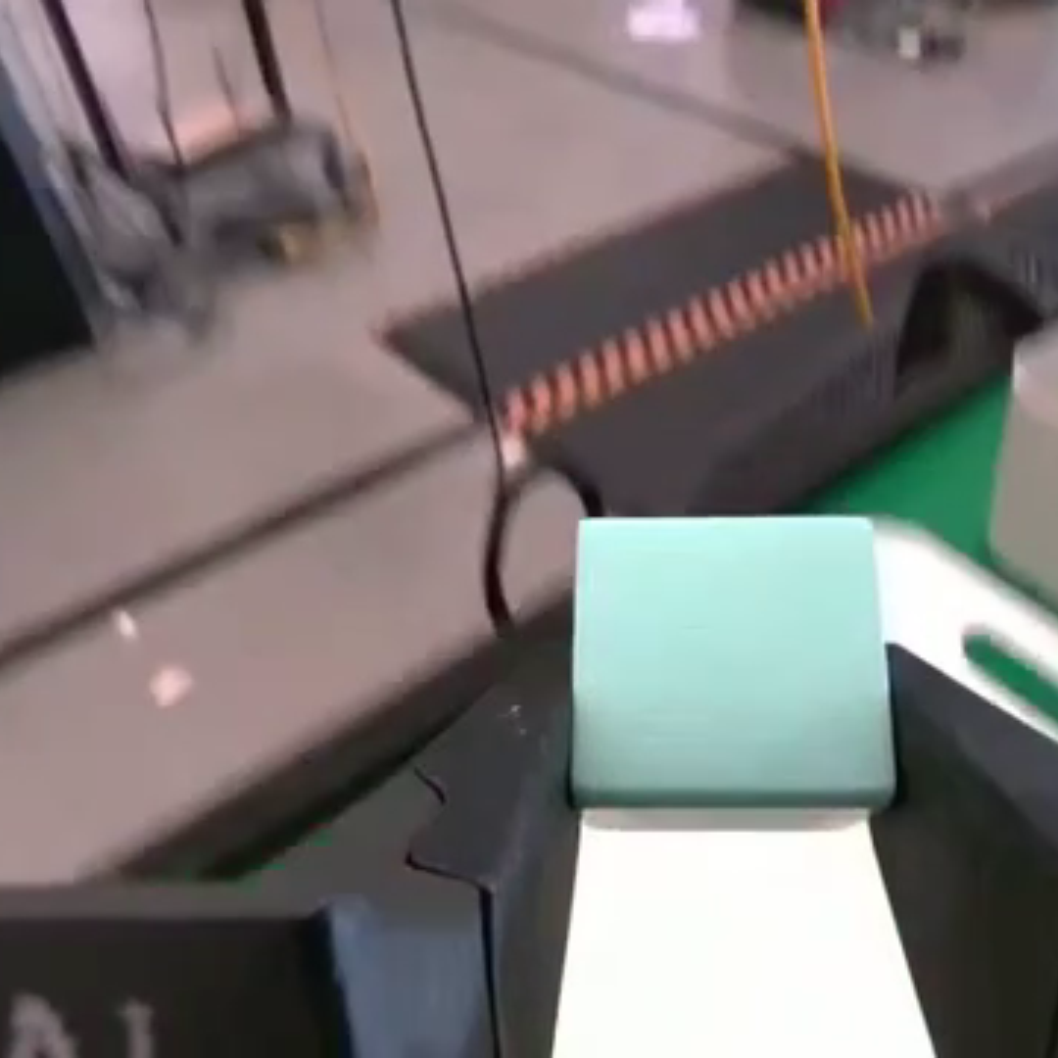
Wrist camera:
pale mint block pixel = (733, 662)
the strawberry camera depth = No strawberry visible.
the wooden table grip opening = Not in the image.
